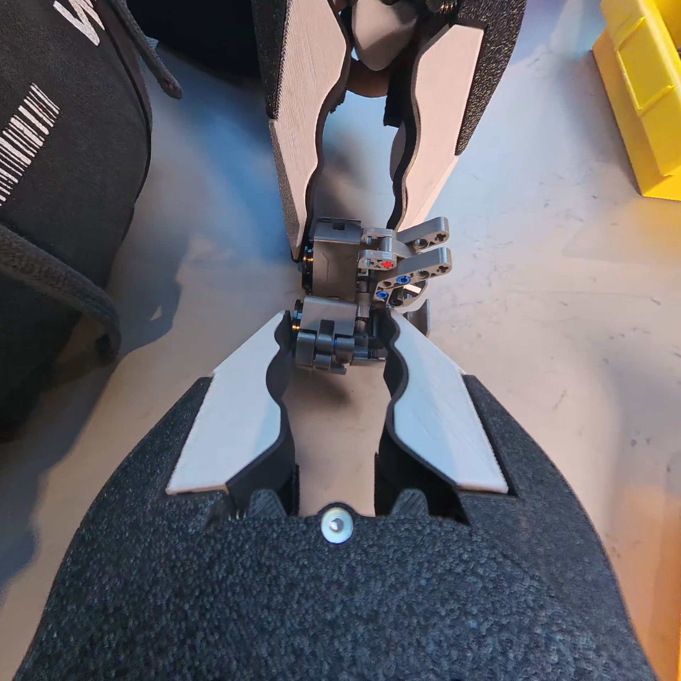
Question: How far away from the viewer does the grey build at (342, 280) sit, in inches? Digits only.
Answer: 5.8

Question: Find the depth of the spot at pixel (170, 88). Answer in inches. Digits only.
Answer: 6.1

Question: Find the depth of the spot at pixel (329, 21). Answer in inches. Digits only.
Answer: 4.2

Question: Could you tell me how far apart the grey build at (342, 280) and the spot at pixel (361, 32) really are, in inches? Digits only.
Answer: 4.2

